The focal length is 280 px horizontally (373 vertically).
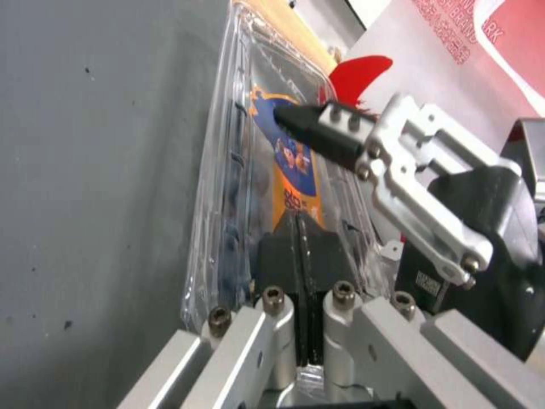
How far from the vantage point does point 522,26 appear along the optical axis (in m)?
0.21

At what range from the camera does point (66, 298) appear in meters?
0.09

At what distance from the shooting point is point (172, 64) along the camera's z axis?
189 mm

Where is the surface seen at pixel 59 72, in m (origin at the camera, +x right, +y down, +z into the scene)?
(-0.096, -0.046, 0.125)

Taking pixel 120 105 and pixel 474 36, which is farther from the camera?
pixel 474 36

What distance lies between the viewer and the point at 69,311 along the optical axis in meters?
0.09

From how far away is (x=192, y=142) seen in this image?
167 millimetres

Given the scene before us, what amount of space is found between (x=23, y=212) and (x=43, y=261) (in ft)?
0.05

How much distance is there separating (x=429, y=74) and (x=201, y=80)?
8.67 inches

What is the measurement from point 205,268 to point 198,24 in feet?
0.60

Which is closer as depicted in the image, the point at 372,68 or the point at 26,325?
the point at 26,325

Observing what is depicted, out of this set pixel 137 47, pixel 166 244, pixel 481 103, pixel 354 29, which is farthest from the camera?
pixel 354 29

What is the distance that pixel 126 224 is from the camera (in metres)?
0.12

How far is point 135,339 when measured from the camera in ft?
0.32

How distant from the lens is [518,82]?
216 millimetres

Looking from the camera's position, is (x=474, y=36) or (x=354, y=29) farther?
(x=354, y=29)

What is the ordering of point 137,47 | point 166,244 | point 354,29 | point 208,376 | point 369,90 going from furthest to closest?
point 354,29 → point 369,90 → point 137,47 → point 166,244 → point 208,376

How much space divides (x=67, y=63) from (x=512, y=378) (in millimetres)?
186

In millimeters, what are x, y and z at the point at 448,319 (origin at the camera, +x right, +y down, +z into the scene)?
(53, 25, 82)

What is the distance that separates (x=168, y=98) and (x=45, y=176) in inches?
3.27

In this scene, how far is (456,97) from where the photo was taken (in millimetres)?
252

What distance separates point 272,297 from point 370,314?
0.108 feet

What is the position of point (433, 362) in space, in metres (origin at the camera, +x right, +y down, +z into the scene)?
(0.040, 0.028, 0.066)
